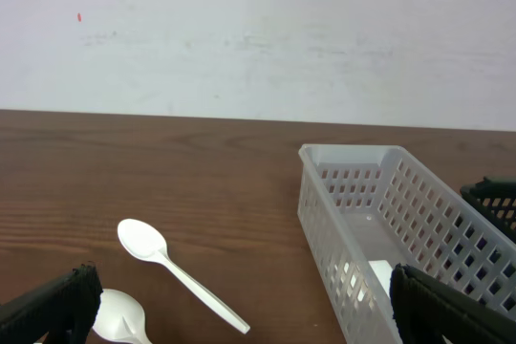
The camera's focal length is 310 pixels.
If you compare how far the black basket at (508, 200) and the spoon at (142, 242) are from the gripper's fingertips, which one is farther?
black basket
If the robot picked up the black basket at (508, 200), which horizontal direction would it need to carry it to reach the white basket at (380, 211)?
left
